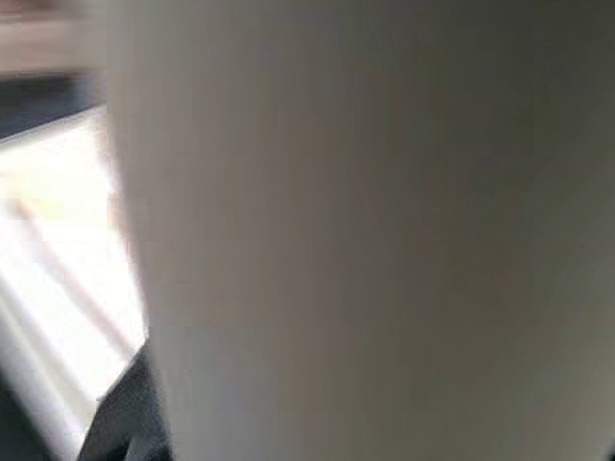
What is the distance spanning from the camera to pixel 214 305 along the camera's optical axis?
0.055 m

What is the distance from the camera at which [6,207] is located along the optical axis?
383mm

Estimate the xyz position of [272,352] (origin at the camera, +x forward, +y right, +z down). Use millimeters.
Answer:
(55, -4, 12)

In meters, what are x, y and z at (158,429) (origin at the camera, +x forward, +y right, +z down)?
(0.066, -0.018, 0.024)

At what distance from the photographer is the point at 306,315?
5.2cm

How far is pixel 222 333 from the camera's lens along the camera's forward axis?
56 millimetres

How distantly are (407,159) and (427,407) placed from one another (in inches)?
1.00

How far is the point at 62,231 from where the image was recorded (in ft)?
1.183

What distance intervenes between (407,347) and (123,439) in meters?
0.038

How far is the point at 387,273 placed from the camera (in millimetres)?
50

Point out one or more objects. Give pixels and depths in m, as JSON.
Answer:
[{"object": "leg", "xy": [384, 165], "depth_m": 0.047}]

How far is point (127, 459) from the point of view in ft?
0.208

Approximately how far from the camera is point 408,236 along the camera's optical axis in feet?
0.159
